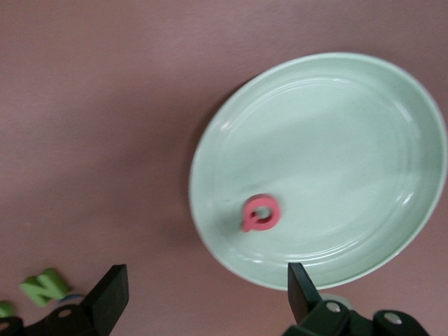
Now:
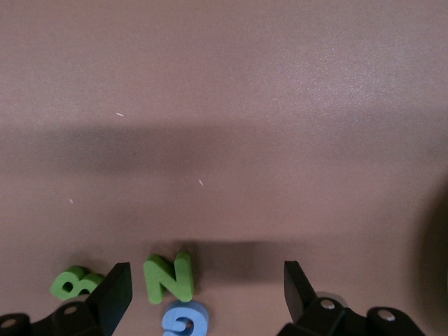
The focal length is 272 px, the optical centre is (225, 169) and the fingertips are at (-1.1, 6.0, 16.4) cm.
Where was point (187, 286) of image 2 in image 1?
[57, 289]
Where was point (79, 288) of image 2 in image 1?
out of view
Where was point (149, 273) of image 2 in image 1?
[27, 290]
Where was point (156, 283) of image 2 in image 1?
[36, 294]
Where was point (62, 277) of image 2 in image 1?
out of view
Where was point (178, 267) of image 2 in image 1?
[44, 280]
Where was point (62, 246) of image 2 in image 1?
out of view
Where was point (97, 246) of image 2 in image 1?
out of view
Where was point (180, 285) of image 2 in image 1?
[53, 290]
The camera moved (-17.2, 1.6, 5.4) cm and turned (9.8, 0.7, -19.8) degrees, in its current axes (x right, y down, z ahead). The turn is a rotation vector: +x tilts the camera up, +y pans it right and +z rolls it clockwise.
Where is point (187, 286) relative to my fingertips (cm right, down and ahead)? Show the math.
In image 1: (57, 289)
Lens distortion: small
Without the rotation = (57, 289) rotated by (-9.8, -0.7, 19.8) degrees = (-2, 277)
Parallax in x = -2 − 187 = -189 px
Pixels from centre = -2 − 225 = -227 px
Depth = (focal length × move right − pixels from centre × move ahead) ÷ parallax = (272 × (-17.2) − (-227) × 5.4) ÷ (-189) = (-4678.4 − (-1225.8)) ÷ (-189) = -3452.6 ÷ (-189) = 18.3 cm
Right of the camera = (x − centre x) × depth ÷ focal length = (187 − 225) × 18.3 ÷ 272 = -2.6 cm
Down from the camera = (y − centre y) × depth ÷ focal length = (286 − 169) × 18.3 ÷ 272 = 7.9 cm
Offset = (right, down, depth) − fingertips = (-2.6, 7.9, 18.3) − (-1.1, 6.0, 16.4) = (-1.5, 1.9, 1.9) cm
Between the fingers? no
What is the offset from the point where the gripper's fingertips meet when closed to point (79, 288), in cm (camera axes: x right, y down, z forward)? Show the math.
In image 1: out of view, so can't triangulate
Depth by eye ≈ 18.0 cm
Right of the camera ≈ -9.8 cm
Down from the camera ≈ 8.0 cm
Offset = (right, down, depth) − fingertips = (-9.8, 8.0, 18.0) − (-1.1, 6.0, 16.4) = (-8.7, 2.0, 1.6) cm
Between the fingers? no
